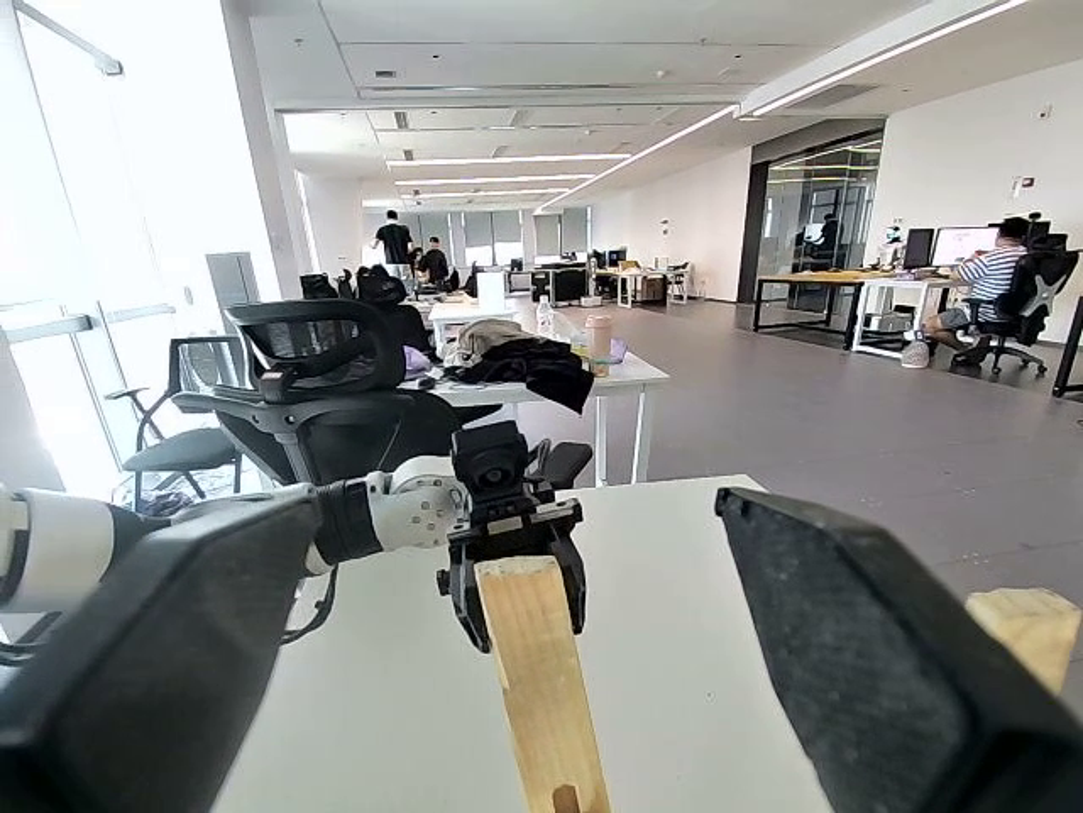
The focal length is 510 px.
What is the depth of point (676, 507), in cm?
75.9
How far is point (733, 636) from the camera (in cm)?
50.8
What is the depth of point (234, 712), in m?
0.074
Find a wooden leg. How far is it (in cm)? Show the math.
Location: (525, 600)
Endpoints: (503, 696), (582, 679)
Span in the image = √((582 - 503)² + (696 - 679)²) = 81 px
Physical span ≈ 3.7 cm
Depth = focal length × physical span / span in the image = 510 × 3.7 / 81 = 23.3 cm
